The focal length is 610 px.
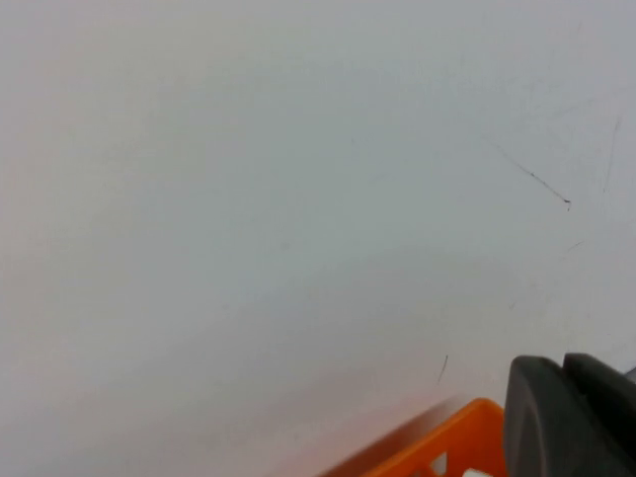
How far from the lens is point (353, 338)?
0.437 meters

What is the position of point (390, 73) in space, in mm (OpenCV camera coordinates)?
(41, -93, 347)

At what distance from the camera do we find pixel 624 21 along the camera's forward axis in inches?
16.54

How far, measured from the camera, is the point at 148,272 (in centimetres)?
33.2

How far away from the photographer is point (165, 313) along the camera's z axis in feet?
1.145

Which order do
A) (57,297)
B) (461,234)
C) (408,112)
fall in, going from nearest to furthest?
1. (57,297)
2. (408,112)
3. (461,234)

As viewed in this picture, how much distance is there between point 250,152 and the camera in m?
0.328

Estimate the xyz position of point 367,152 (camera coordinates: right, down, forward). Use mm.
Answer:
(29, -51, 365)

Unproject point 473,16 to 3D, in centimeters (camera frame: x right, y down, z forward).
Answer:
(8.9, -12.8, 35.7)

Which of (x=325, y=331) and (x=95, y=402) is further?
(x=325, y=331)

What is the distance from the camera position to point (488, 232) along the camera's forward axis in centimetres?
45.4

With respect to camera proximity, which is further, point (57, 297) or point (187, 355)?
point (187, 355)

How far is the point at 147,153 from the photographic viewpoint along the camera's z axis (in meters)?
0.301

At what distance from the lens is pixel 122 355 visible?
0.348 meters

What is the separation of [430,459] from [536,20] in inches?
12.55

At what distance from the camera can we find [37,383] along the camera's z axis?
0.331m

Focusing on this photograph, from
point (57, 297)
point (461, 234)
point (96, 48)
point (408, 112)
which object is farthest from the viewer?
point (461, 234)

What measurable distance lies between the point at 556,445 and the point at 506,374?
1.673ft

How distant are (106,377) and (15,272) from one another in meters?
0.086

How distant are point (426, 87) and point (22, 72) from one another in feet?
0.708

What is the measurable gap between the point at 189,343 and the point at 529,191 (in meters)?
0.267

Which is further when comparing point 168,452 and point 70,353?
point 168,452

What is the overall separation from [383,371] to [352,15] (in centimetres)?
26.7
